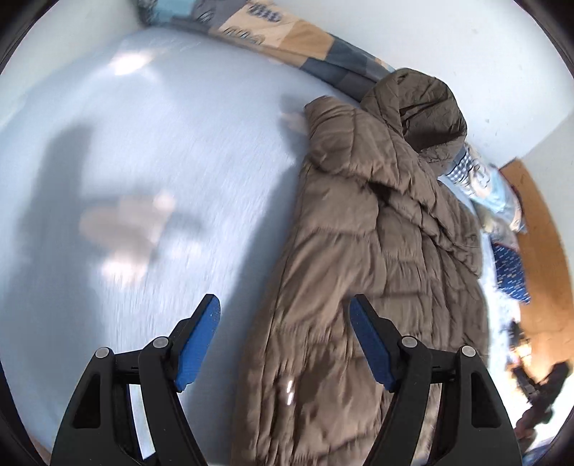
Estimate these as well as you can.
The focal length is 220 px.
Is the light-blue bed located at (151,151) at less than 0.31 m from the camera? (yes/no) Yes
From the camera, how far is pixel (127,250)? Depth: 0.154 m.
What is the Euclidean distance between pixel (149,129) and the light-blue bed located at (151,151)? 0.039 m or so.
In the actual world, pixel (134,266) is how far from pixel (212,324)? It's about 0.107 m.
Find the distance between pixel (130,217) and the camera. It's about 0.164 m away.
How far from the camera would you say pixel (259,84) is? Its depth is about 0.326 m.
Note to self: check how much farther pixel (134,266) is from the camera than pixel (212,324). 0.054 m.
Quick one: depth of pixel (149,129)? It's about 0.202 m away.
